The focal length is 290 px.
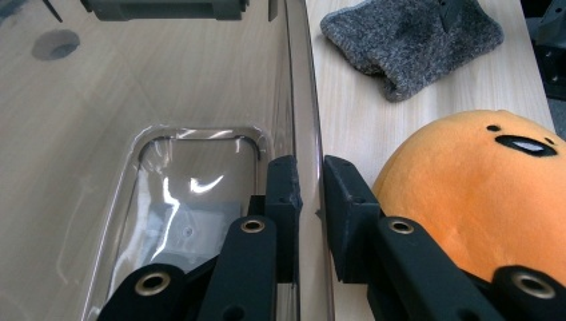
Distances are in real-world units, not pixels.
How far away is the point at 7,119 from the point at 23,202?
0.316 ft

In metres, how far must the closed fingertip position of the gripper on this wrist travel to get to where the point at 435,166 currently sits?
0.08

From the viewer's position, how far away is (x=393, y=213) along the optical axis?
0.15m

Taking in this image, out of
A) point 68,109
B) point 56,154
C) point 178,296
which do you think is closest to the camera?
point 178,296

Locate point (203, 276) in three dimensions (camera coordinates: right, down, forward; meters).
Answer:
(-0.017, 0.025, 0.063)

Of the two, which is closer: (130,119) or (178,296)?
(178,296)

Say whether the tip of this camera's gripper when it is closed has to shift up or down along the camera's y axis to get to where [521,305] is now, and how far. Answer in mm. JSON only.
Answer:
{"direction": "down", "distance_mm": 18}

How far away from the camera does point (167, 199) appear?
0.23m

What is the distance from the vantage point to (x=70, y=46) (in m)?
0.32

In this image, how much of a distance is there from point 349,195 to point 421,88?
0.25 m

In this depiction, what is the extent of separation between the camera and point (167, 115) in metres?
0.27

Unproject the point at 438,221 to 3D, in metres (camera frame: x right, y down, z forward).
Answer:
(0.072, 0.028, 0.134)

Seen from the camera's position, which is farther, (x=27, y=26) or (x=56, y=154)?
(x=27, y=26)

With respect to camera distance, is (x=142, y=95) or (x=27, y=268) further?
(x=142, y=95)

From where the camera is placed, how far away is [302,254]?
0.07 m

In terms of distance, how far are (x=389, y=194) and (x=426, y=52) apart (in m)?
0.18

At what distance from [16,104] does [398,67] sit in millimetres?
362

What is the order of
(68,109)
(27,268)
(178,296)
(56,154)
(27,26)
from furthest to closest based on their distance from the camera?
(27,26)
(68,109)
(56,154)
(27,268)
(178,296)

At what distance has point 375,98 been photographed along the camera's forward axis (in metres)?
0.28

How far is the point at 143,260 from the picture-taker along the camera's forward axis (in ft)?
0.69

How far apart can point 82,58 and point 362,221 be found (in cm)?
35.7

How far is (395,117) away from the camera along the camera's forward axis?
0.890 feet

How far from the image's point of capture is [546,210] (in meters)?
0.12

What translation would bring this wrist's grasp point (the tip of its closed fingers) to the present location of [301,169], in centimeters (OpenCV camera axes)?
(-0.4, -0.5, -2.9)

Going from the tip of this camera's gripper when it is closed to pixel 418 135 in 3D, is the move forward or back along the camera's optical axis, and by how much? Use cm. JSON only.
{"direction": "forward", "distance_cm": 6.1}

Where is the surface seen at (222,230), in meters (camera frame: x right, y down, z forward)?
(-0.046, 0.053, 0.221)

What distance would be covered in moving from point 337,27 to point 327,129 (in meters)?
0.11
